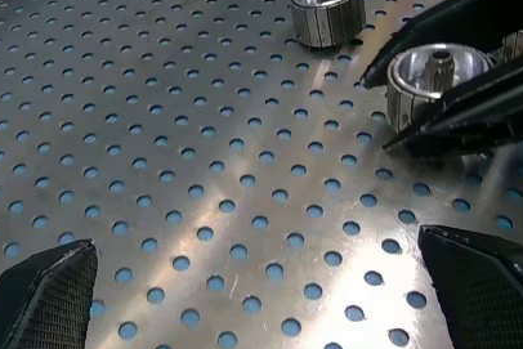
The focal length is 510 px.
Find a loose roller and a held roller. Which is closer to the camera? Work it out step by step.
Loose roller: pixel (329, 5), depth ≈ 24.3 cm
Held roller: pixel (437, 75), depth ≈ 18.1 cm
Depths: 18.1 < 24.3
Closer to the camera: held roller
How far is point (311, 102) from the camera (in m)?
0.239
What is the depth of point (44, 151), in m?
0.242
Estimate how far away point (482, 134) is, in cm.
15.1
